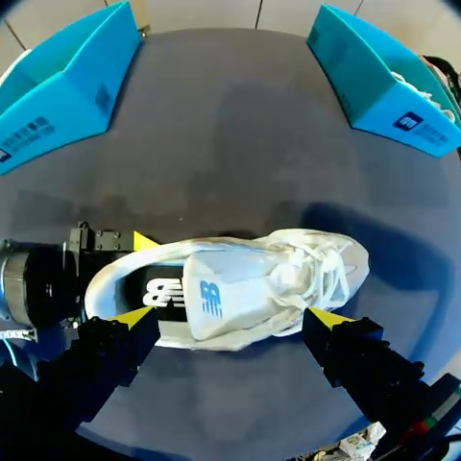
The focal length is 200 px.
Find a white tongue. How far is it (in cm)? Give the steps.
Pixel: (228, 288)
Endpoints: (228, 249), (237, 330)
Span in the image = sqrt((237 - 228)**2 + (330 - 249)**2) = 81 px
Actual span ~ 6.0 cm
Depth = focal length * actual span / span in the image = 200 * 6.0 / 81 = 14.8 cm
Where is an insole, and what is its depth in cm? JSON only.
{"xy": [155, 285], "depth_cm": 18.5}
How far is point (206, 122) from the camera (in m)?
0.25
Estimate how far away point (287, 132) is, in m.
0.26
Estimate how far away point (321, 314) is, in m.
0.09
